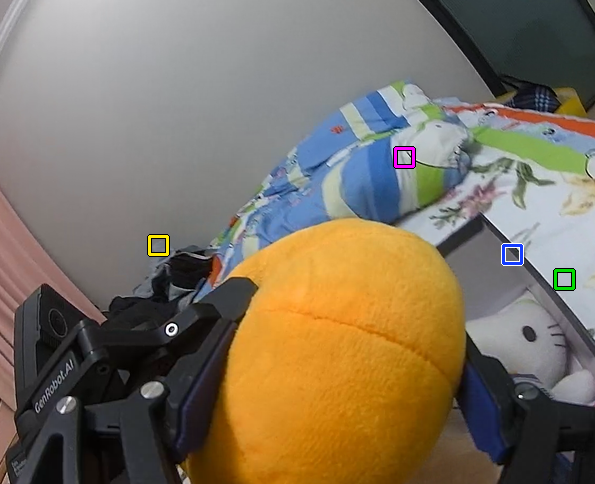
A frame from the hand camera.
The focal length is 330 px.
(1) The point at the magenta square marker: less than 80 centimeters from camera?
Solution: Yes
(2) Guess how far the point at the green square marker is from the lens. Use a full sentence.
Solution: The range from the camera to the point at the green square marker is 22.6 centimeters.
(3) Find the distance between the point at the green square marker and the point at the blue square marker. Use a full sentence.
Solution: Measured in 3D, the distance from the point at the green square marker to the point at the blue square marker is 10.2 centimeters.
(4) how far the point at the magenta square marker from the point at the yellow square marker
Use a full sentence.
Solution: Taking depth into account, the point at the magenta square marker and the point at the yellow square marker are 89.1 centimeters apart.
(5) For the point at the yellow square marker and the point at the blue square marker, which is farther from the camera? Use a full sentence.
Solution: Comparing the point at the yellow square marker with the point at the blue square marker, the object at greater depth is the point at the yellow square marker.
